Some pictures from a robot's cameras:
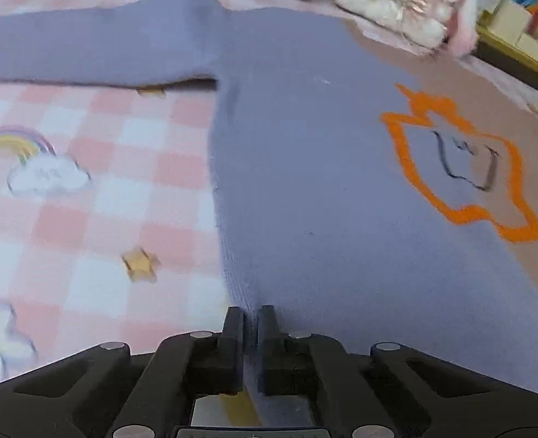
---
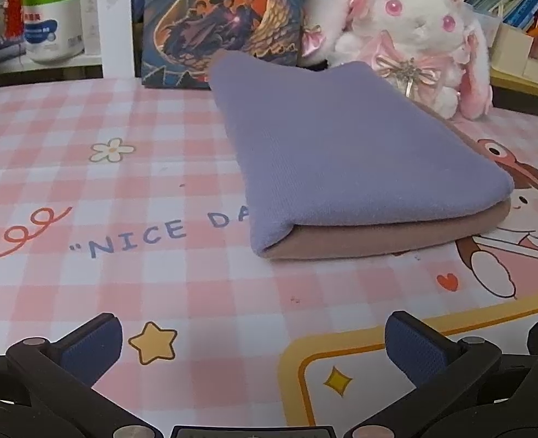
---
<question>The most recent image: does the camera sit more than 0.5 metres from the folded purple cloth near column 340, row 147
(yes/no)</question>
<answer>no</answer>
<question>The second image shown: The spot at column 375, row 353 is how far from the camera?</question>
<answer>0.210 metres</answer>
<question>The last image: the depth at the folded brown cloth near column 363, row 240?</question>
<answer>0.249 metres</answer>
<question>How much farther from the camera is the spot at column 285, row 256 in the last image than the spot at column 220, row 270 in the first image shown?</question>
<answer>0.053 metres</answer>
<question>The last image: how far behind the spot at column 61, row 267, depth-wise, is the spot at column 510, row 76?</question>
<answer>0.297 metres</answer>
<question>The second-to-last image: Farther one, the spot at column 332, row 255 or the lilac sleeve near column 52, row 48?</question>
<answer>the lilac sleeve near column 52, row 48</answer>
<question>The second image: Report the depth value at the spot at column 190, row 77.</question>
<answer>0.406 metres</answer>
